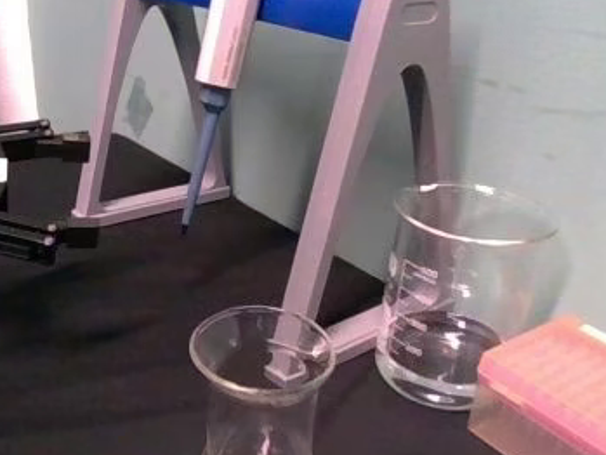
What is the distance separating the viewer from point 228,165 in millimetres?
717

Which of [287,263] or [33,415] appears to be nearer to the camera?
[33,415]

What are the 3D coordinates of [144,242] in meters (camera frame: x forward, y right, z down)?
(0.600, -0.141, 0.013)

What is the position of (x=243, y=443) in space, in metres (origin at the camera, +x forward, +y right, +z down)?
(0.203, -0.018, 0.066)

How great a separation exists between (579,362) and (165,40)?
56.7 cm

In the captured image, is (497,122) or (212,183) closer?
(497,122)

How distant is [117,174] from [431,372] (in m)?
0.465

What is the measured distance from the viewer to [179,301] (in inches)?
20.25

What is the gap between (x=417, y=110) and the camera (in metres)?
0.435

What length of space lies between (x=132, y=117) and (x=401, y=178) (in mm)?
440

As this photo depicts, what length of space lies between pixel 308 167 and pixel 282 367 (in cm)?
41.2

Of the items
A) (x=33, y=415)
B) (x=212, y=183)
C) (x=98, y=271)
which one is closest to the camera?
(x=33, y=415)

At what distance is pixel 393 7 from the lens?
14.71 inches

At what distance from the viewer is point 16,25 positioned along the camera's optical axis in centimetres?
102.0

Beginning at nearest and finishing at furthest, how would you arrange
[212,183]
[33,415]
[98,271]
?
[33,415]
[98,271]
[212,183]

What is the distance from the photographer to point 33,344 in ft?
1.459

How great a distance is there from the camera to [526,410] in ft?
1.207

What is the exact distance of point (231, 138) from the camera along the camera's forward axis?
703 mm

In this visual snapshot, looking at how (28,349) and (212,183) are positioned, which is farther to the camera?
(212,183)

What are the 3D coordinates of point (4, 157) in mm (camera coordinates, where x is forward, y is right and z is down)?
(395, -177, -42)

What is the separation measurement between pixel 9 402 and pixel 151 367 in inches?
3.54

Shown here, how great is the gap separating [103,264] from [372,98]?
28.2 centimetres

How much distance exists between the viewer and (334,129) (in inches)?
15.67
